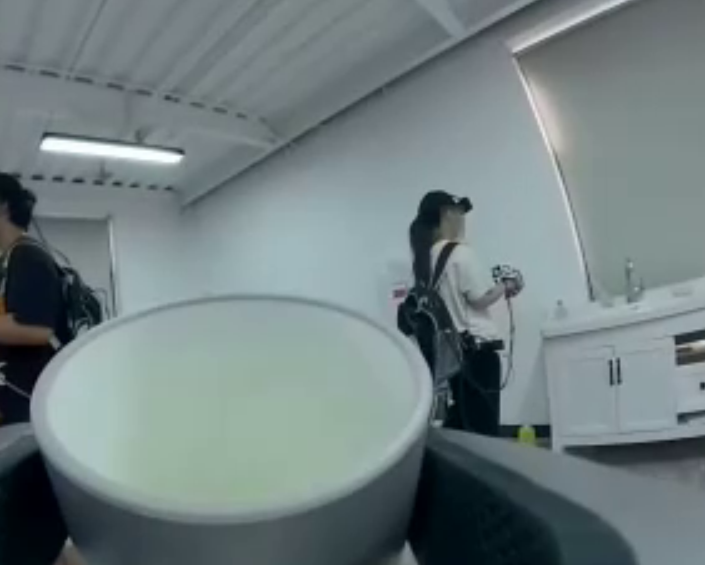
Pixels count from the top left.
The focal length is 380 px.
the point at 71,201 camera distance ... 392.1 cm
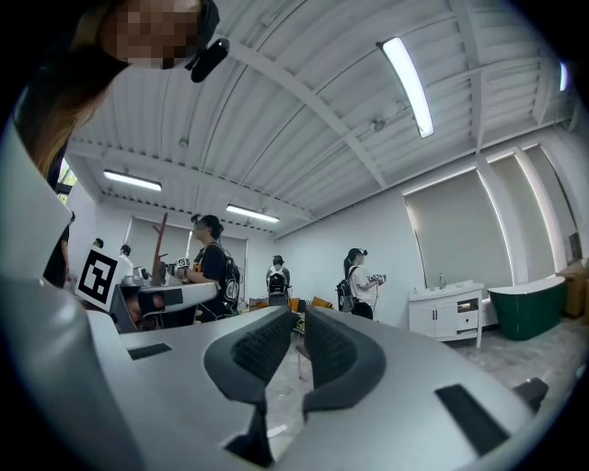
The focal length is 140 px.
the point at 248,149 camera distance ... 199.8 cm
